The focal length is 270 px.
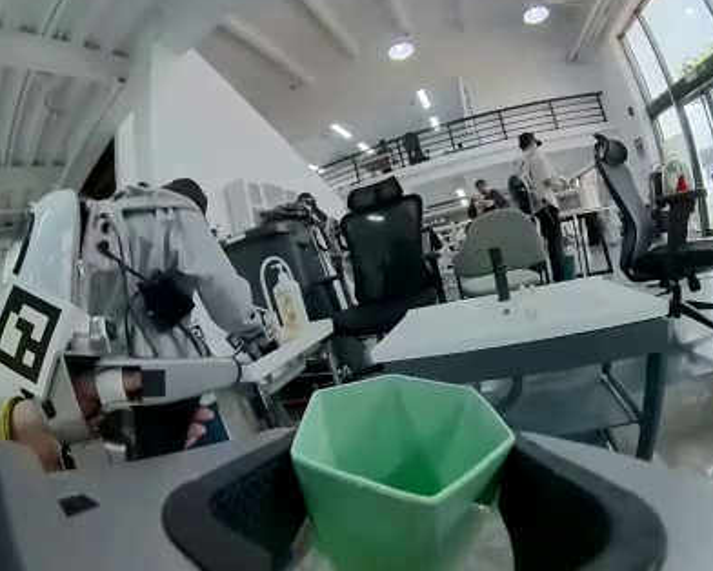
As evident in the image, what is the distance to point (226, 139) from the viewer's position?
113.46 inches

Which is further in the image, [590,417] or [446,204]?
[446,204]

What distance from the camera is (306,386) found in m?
1.50

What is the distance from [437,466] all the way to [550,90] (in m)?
7.53

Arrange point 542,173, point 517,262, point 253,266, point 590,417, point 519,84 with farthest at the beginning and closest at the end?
1. point 519,84
2. point 542,173
3. point 253,266
4. point 517,262
5. point 590,417

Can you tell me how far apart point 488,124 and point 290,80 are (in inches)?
185.50

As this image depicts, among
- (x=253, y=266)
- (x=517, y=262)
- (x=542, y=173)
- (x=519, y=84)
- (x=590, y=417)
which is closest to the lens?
(x=590, y=417)

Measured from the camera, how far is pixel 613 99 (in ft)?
11.62

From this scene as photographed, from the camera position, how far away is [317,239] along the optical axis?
69.62 inches

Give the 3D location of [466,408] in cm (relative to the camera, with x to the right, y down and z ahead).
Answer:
(3.8, 4.5, 8.8)

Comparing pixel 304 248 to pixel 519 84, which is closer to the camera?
pixel 304 248

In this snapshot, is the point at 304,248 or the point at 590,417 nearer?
the point at 590,417

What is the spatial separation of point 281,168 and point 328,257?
2.50 metres

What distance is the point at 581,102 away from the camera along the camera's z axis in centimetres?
414.6

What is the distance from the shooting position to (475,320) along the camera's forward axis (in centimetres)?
70.8

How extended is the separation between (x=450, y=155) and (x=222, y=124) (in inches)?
182.65

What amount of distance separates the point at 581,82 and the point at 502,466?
306.33 inches

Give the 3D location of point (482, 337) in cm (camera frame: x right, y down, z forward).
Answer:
(26.8, 11.2, 53.9)

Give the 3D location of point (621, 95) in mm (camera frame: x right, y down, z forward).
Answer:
(5067, -3974, 3290)

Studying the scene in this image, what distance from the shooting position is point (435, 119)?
5.84m

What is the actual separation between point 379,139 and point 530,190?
17.266ft

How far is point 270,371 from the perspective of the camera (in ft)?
2.76

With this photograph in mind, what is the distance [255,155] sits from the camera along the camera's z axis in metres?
3.27
